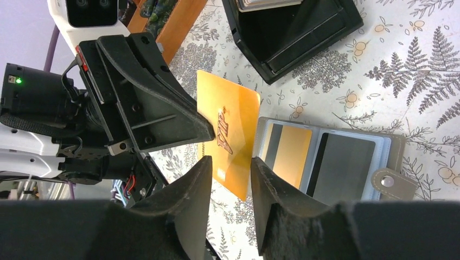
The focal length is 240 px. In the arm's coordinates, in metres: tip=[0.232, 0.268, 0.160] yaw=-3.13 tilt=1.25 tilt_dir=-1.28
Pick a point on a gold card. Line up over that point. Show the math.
Gold card: pixel (227, 101)
Where the gripper would land: (242, 163)
Offset right in the image ≈ 0.005 m (as if seen from straight overhead; perspective puts the point's pixel left of the landing spot)
Offset up in the image ≈ 0.036 m
Image right, in the arm's axes = (cos(yaw), sin(yaw)) = (cos(-3.13), sin(-3.13)) = (-1.000, -0.012)
Image up, in the arm's axes = (-sin(yaw), cos(yaw)) = (0.012, -1.000)
Move = offset right × image right + offset up × image up = 0.005 × (-1.000, -0.012) + 0.036 × (0.012, -1.000) = (-0.005, -0.036) m
Goal = tip + move = (0.232, 0.268) + (-0.005, -0.036) = (0.227, 0.232) m
Length of the move = √((-0.005)² + (-0.036)²) = 0.036 m
Already lined up (within 0.02 m)? 0.036 ≥ 0.02, so no
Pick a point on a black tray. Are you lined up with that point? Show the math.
Black tray: pixel (281, 34)
Where the gripper would land: (242, 163)
Offset right in the image ≈ -0.031 m (as if seen from straight overhead; perspective puts the point's pixel right of the landing spot)
Offset up in the image ≈ 0.198 m
Image right, in the arm's axes = (cos(yaw), sin(yaw)) = (cos(-3.13), sin(-3.13)) = (-1.000, -0.012)
Image up, in the arm's axes = (-sin(yaw), cos(yaw)) = (0.012, -1.000)
Move = offset right × image right + offset up × image up = -0.031 × (-1.000, -0.012) + 0.198 × (0.012, -1.000) = (0.033, -0.198) m
Goal = tip + move = (0.232, 0.268) + (0.033, -0.198) = (0.265, 0.070) m
Length of the move = √(0.033² + (-0.198)²) = 0.201 m
Lined up (within 0.02 m)? 0.201 ≥ 0.02, so no
